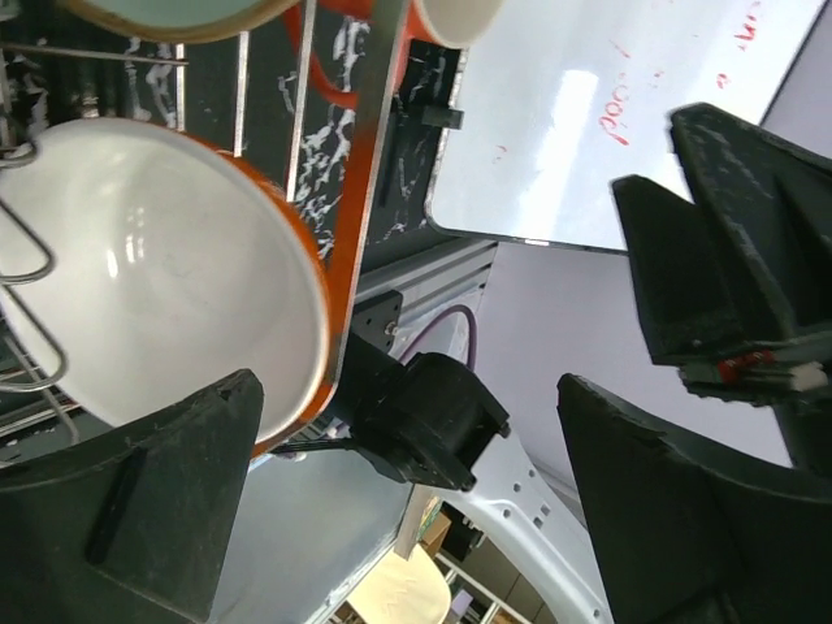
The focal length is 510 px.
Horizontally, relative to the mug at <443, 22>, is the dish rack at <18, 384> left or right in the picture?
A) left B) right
A
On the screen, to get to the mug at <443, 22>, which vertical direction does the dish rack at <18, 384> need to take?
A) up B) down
A
